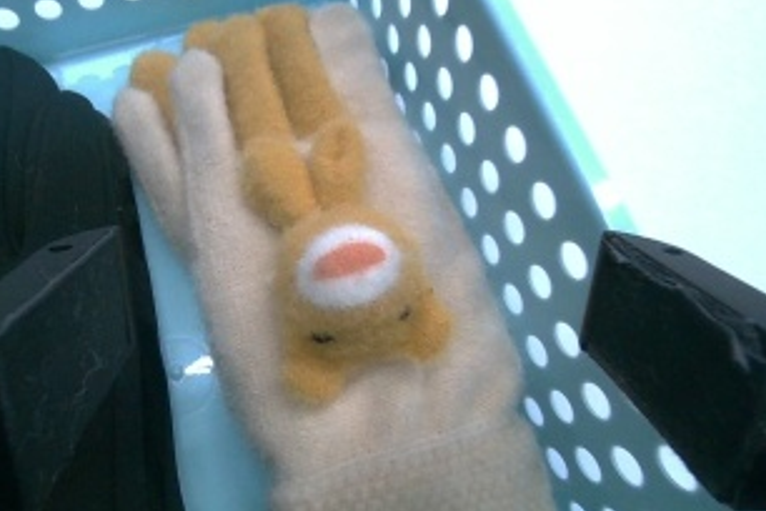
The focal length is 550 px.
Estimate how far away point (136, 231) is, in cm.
17.3
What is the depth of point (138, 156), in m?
0.17
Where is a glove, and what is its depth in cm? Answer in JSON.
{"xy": [401, 454], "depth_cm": 12.7}
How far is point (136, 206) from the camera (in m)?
0.18
